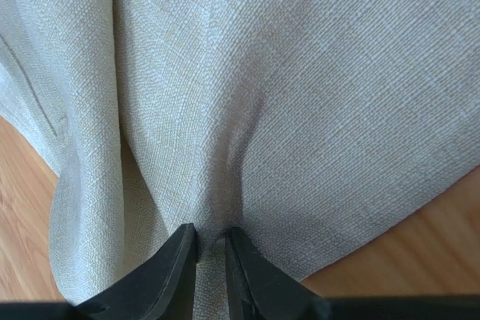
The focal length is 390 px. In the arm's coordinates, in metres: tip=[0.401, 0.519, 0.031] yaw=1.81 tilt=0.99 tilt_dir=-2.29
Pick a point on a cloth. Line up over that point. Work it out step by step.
Cloth: at (286, 98)
Where the gripper would land: (212, 232)
Error right in the image ≈ 0.031 m
Error up in the image ≈ 0.048 m
Image right, in the arm's axes = (cos(yaw), sin(yaw)) = (cos(1.81), sin(1.81)) = (-0.237, 0.972)
Image up, in the arm's axes = (-sin(yaw), cos(yaw)) = (-0.972, -0.237)
Move = error right × image right + error up × image up = 0.031 × (-0.237, 0.972) + 0.048 × (-0.972, -0.237) = (-0.054, 0.019) m
New position = tip + move = (0.401, 0.519) + (-0.054, 0.019) = (0.347, 0.538) m
Length of the move = √((-0.054)² + 0.019²) = 0.057 m
Already lined up (within 0.02 m)? 0.057 ≥ 0.02, so no
